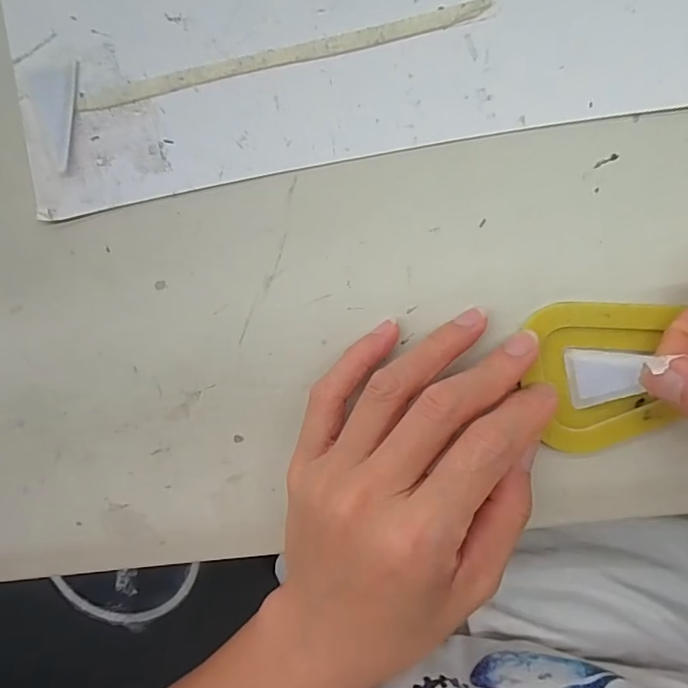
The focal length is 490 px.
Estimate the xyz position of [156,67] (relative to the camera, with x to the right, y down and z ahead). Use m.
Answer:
(-0.083, -0.122, 0.218)

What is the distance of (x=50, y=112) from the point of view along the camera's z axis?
221mm

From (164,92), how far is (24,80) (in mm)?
67

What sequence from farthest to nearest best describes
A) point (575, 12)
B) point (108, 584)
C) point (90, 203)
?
point (108, 584), point (90, 203), point (575, 12)

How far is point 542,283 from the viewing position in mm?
206

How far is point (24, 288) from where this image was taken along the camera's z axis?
23.5 centimetres

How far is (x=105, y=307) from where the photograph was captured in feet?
0.758

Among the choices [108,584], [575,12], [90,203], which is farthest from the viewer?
[108,584]

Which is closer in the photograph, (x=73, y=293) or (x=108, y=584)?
(x=73, y=293)

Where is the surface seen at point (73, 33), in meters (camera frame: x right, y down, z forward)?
(-0.121, -0.140, 0.222)

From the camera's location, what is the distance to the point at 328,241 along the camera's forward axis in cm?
21.7

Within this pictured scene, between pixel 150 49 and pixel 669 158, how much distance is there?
22.4 cm

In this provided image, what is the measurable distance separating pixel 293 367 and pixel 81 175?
0.131 meters

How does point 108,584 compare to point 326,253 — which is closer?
point 326,253

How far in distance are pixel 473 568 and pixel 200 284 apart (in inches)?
6.44

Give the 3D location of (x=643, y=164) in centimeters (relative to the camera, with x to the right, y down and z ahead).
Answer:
(12.0, -7.2, 19.8)

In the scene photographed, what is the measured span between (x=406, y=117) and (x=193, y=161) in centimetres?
9.6

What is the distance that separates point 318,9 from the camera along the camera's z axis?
0.683 feet

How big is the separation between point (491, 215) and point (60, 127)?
194 millimetres

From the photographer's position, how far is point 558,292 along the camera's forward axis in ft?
0.672

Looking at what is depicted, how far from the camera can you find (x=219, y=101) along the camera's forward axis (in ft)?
0.710

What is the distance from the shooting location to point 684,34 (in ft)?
0.625
